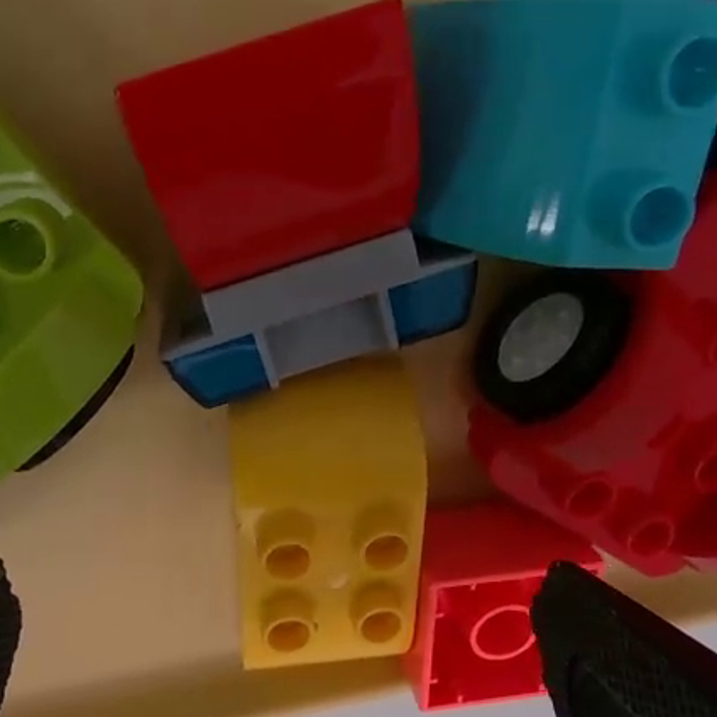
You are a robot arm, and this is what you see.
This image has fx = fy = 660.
how far to the yellow block located at (328, 511) from gripper tips in each direction
Give it in centimeters. Tell me briefly.
Should be 0.9 centimetres right, 0.3 centimetres up and 1.6 centimetres forward.
how far ahead along the gripper direction is the small red block located at (484, 614)
Give it in centimeters. Tell me briefly.
1.6 centimetres from the fingertips.
Please give the horizontal and the vertical move that line up the jaws with the teal block located at (575, 124). Give it in centimeters. Tell me briefly.
3.6 centimetres right and 6.3 centimetres up should do it.
Horizontal alignment with the small red block located at (484, 614) requires moving which way, left or right? Tell me briefly.
My answer: right.
Given the gripper's current pointing direction, how far ahead of the fingertips is the red sloped block located at (279, 141) in centimeters? Tell me briefly.
1.2 centimetres forward.
What is the up/down distance the TCP must travel in the tool frame to align with the red sloped block located at (279, 141) in centimeters? Tell me briefly.
Looks like 6.1 centimetres up.
